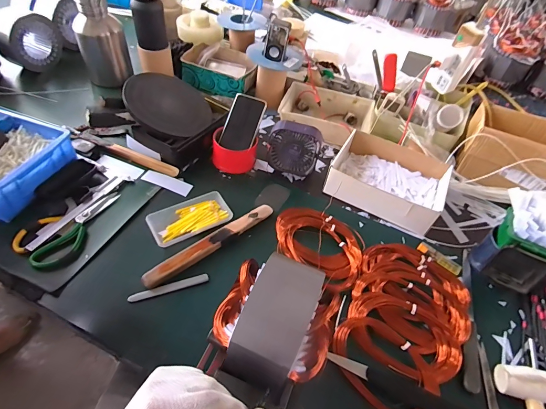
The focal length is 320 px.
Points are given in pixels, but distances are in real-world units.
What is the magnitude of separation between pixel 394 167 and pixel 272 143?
30.1 cm

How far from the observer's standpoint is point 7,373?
1.10 meters

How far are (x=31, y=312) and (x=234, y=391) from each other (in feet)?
3.70

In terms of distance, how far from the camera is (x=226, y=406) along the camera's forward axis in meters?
0.29

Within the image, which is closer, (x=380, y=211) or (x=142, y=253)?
(x=142, y=253)

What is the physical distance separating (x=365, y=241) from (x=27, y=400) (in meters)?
1.24

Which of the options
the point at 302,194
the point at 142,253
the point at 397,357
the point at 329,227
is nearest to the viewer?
the point at 397,357

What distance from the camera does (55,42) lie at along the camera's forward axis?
958mm

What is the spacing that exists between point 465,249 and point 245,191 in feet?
1.59

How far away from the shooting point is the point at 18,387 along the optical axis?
1.09m

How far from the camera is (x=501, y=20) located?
125.1cm

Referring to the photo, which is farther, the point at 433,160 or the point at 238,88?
the point at 238,88

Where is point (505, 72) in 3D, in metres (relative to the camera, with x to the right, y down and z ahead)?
(0.823, -0.469, 1.146)

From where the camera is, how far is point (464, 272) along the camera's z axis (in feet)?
2.16

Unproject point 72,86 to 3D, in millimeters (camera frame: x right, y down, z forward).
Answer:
(-570, -337, 923)

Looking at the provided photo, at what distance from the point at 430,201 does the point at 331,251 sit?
27.2 centimetres

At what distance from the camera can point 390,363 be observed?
0.51m

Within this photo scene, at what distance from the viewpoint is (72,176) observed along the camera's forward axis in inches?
26.16

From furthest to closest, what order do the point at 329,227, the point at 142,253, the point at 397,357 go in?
the point at 329,227 → the point at 142,253 → the point at 397,357

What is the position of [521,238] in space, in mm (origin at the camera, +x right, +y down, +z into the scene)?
(425, 58, 555)

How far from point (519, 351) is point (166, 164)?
0.76 meters

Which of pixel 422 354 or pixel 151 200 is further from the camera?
pixel 151 200

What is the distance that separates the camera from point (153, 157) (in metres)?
0.76
